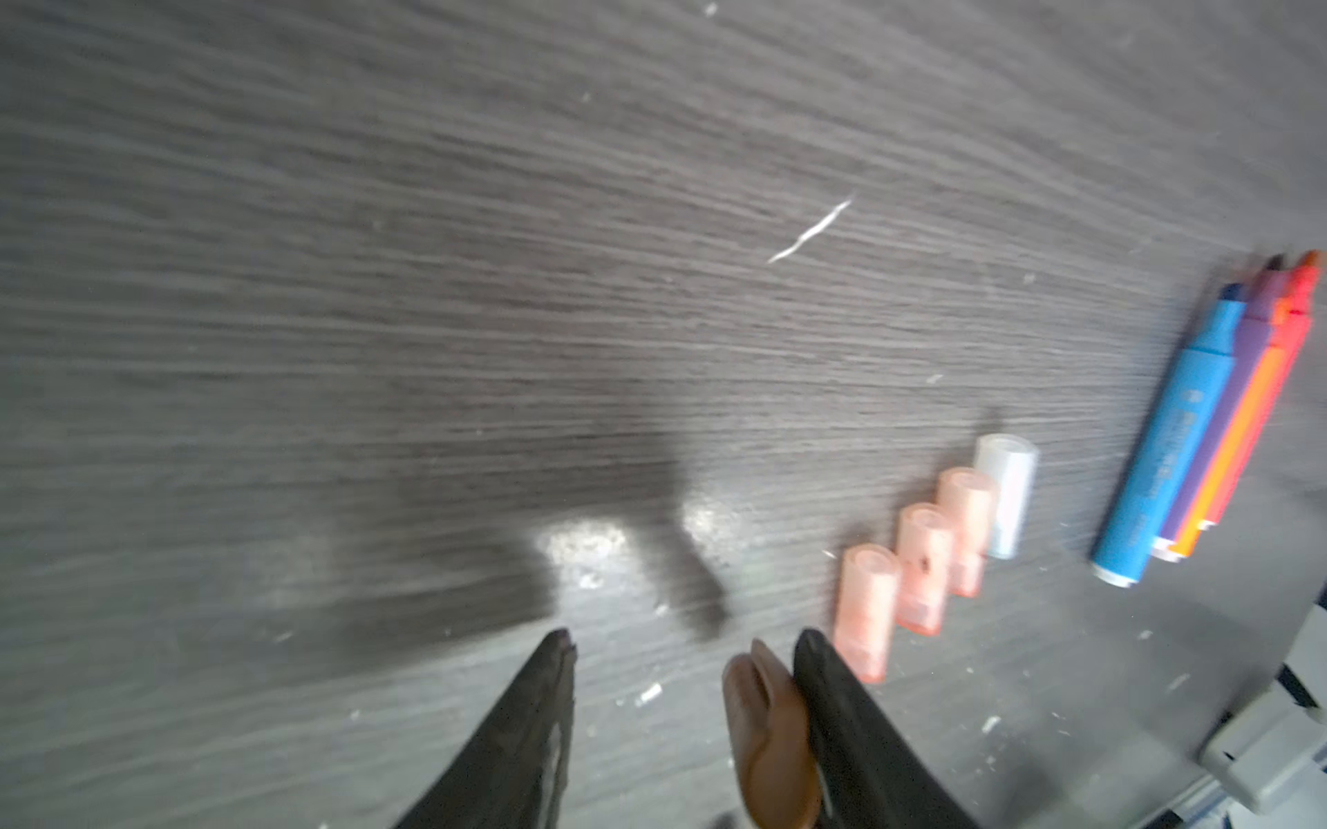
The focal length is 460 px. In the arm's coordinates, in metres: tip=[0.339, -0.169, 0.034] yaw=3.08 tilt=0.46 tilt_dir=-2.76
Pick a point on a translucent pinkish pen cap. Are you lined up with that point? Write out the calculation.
Translucent pinkish pen cap: at (965, 493)
Going straight down, the gripper lands at: (639, 595)
Offset right in the picture ≈ 0.101 m
Offset up in the picture ≈ 0.010 m
Picture right, in the arm's axes = (cos(yaw), sin(yaw)) = (cos(3.08), sin(3.08)) = (-0.998, 0.062)
Picture up, in the arm's axes = (-sin(yaw), cos(yaw)) = (-0.062, -0.998)
Move = offset right × picture right + offset up × picture up = 0.101 × (-0.998, 0.062) + 0.010 × (-0.062, -0.998) = (-0.101, -0.004) m
Target = tip + move = (0.339, -0.169) + (-0.101, -0.004) = (0.238, -0.173) m
Length of the move = √((-0.101)² + (-0.004)²) = 0.101 m
Lined up (within 0.02 m)? 0.101 ≥ 0.02, so no
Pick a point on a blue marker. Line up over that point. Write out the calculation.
Blue marker: at (1200, 375)
Going straight down, the gripper lands at: (639, 595)
Offset right in the picture ≈ 0.229 m
Offset up in the picture ≈ 0.032 m
Picture right, in the arm's axes = (cos(yaw), sin(yaw)) = (cos(3.08), sin(3.08)) = (-0.998, 0.062)
Picture up, in the arm's axes = (-sin(yaw), cos(yaw)) = (-0.062, -0.998)
Move = offset right × picture right + offset up × picture up = 0.229 × (-0.998, 0.062) + 0.032 × (-0.062, -0.998) = (-0.231, -0.018) m
Target = tip + move = (0.339, -0.169) + (-0.231, -0.018) = (0.108, -0.187) m
Length of the move = √((-0.231)² + (-0.018)²) = 0.232 m
Lined up to begin with (within 0.02 m)? 0.232 ≥ 0.02, so no
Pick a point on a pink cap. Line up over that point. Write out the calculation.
Pink cap: at (868, 585)
Going straight down, the gripper lands at: (639, 595)
Offset right in the picture ≈ 0.066 m
Offset up in the picture ≈ -0.010 m (as if seen from straight overhead; perspective puts the point's pixel above the landing spot)
Picture right, in the arm's axes = (cos(yaw), sin(yaw)) = (cos(3.08), sin(3.08)) = (-0.998, 0.062)
Picture up, in the arm's axes = (-sin(yaw), cos(yaw)) = (-0.062, -0.998)
Move = offset right × picture right + offset up × picture up = 0.066 × (-0.998, 0.062) + (-0.010) × (-0.062, -0.998) = (-0.065, 0.014) m
Target = tip + move = (0.339, -0.169) + (-0.065, 0.014) = (0.274, -0.155) m
Length of the move = √((-0.065)² + 0.014²) = 0.066 m
Lined up to begin with (within 0.02 m)? 0.066 ≥ 0.02, so no
